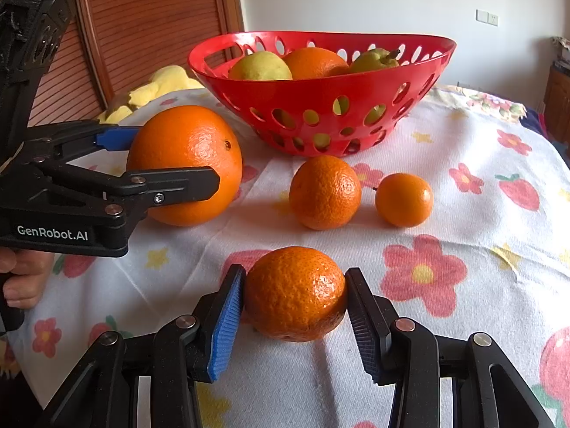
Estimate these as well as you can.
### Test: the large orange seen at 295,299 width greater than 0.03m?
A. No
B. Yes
B

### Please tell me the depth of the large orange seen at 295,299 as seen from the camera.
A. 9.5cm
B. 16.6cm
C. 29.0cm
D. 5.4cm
A

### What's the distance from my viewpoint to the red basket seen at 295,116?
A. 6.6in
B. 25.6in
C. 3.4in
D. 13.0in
A

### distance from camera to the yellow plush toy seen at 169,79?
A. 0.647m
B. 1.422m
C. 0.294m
A

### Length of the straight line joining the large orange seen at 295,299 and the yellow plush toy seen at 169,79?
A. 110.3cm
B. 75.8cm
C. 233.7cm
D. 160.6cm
B

